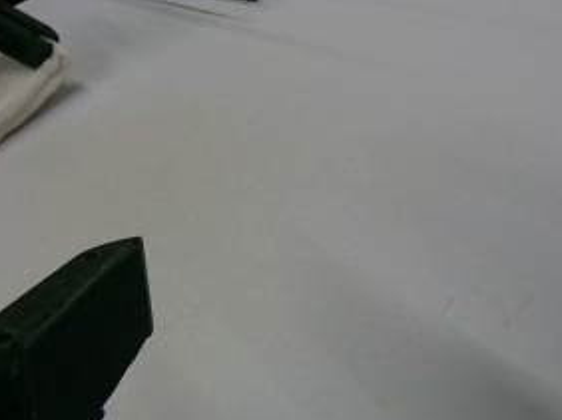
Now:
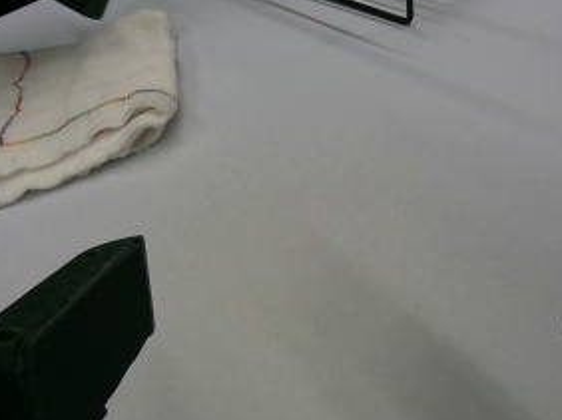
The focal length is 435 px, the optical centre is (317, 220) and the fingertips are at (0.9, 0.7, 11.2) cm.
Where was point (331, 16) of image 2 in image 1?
[192, 1]
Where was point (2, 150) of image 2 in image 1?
out of view
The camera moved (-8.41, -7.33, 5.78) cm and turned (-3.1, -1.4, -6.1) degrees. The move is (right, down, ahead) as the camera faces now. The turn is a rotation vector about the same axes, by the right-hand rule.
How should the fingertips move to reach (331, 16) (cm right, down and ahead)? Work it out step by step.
Match in image 1: (192, 1)
Lens distortion: small
Corrected for the turn = (192, 1) rotated by (3.1, 1.4, 6.1) degrees = (226, -40)
Parallax in x = 226 - 331 = -105 px
Pixels from centre = 226 - 317 = -91 px
Depth = (focal length * move right - pixels from centre * move ahead) / parallax = (435 * (-8.41) - (-91) * 5.78) / (-105) = (-3658.35 - (-525.98)) / (-105) = -3132.37 / (-105) = 29.8 cm
Right of the camera = (x - centre x) * depth / focal length = (331 - 317) * 29.8 / 435 = 1.0 cm
Down from the camera = (y - centre y) * depth / focal length = (16 - 220) * 29.8 / 435 = -14.0 cm
From the fingertips = (right, down, depth) - fingertips = (1.0, -14.0, 29.8) - (0.9, 0.7, 11.2) = (0.1, -14.7, 18.6) cm
Would the fingertips close on that exact spot? no
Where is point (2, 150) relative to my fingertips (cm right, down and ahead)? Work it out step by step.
Match in image 1: out of view, so can't triangulate
Depth ~ 24.9 cm
Right of the camera ~ -18.2 cm
Down from the camera ~ -4.1 cm
From the fingertips = (right, down, depth) - fingertips = (-18.2, -4.1, 24.9) - (0.9, 0.7, 11.2) = (-19.1, -4.8, 13.7) cm
Would the fingertips close on that exact spot? no
